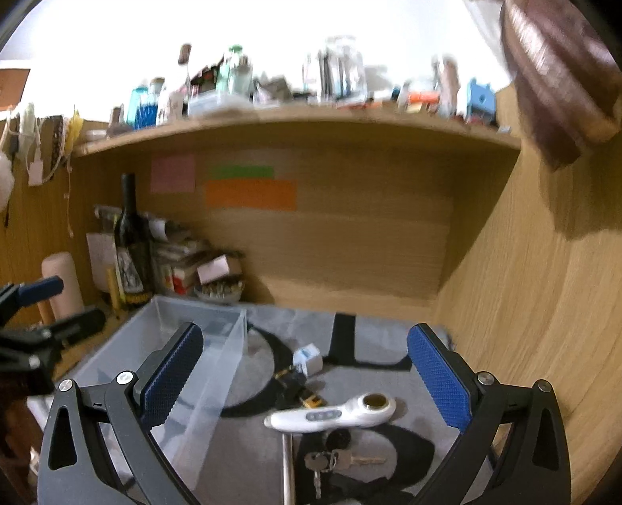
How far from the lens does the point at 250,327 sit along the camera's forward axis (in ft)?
1.390

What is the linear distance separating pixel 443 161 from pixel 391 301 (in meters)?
0.312

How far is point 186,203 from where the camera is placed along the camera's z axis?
0.520 metres

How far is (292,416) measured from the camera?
0.233 metres

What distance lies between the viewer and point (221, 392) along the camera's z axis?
24.8cm

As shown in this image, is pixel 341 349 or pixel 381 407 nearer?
pixel 381 407

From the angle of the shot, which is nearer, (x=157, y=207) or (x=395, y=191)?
(x=395, y=191)

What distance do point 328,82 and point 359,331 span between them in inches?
18.22

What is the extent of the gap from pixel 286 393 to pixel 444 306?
1.122ft

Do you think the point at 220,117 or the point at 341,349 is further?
the point at 341,349

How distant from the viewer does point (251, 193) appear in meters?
0.493

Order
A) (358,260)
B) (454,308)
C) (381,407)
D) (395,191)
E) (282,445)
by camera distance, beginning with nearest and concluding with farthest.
(282,445) < (381,407) < (454,308) < (395,191) < (358,260)

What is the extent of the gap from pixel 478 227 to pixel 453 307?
15.4 centimetres

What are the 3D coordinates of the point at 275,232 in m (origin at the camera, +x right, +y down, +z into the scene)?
(-0.074, -0.042, 0.507)

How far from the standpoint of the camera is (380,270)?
1.617ft

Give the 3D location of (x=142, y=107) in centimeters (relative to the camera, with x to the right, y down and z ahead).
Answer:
(-28.2, -24.8, 28.9)

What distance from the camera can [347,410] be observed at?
0.790ft

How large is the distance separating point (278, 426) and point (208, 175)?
1.624 ft

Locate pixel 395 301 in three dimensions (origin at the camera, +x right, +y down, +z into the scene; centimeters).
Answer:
(18.3, 10.5, 50.4)

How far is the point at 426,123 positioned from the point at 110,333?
0.609 metres

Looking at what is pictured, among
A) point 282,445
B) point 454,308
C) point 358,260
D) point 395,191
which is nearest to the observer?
point 282,445

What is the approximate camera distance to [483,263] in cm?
30.1

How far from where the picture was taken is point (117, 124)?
0.963 ft
